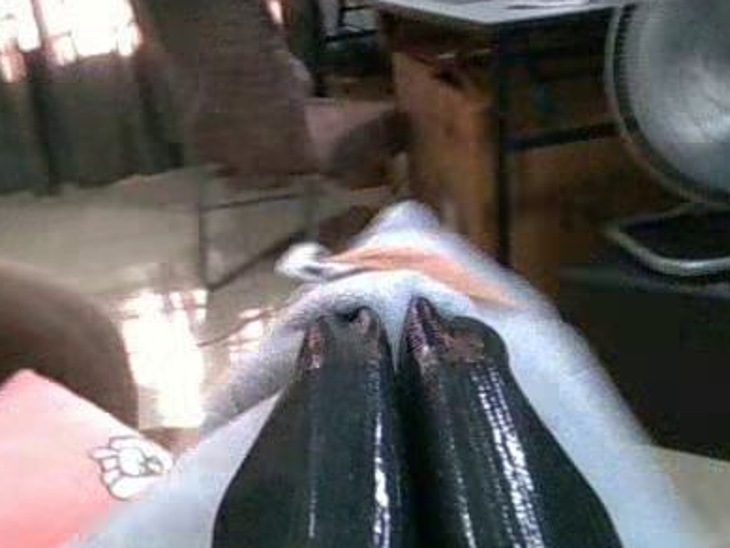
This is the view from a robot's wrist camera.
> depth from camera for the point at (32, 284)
77.8 centimeters.
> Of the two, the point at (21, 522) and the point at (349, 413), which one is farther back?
The point at (21, 522).
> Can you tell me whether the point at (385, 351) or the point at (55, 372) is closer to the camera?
The point at (385, 351).
